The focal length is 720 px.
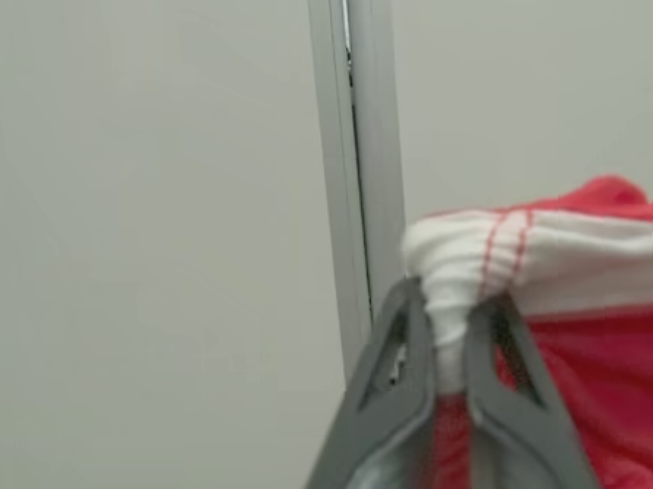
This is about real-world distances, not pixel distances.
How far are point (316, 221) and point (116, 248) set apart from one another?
0.164 meters

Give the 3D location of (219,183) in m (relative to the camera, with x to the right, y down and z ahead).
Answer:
(-0.086, -0.052, 0.629)

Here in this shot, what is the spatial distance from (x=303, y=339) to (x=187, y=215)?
0.150 m

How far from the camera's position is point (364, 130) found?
65.7cm

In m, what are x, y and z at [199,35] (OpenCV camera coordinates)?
(-0.100, -0.170, 0.611)

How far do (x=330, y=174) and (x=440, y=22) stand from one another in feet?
0.577

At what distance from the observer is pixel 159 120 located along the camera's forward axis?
611mm

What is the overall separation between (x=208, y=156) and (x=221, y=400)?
0.695 ft

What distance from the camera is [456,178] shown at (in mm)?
684

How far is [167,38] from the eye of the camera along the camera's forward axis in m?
0.605

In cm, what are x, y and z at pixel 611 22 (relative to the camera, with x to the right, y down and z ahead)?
(29.4, -23.3, 70.7)

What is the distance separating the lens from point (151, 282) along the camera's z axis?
2.049ft

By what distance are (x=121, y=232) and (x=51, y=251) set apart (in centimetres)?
5.2

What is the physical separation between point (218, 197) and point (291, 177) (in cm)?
6.4

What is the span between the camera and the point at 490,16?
67.3 cm

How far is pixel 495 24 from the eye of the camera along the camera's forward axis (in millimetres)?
675

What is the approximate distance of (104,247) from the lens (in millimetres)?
611

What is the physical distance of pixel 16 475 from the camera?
0.616 m
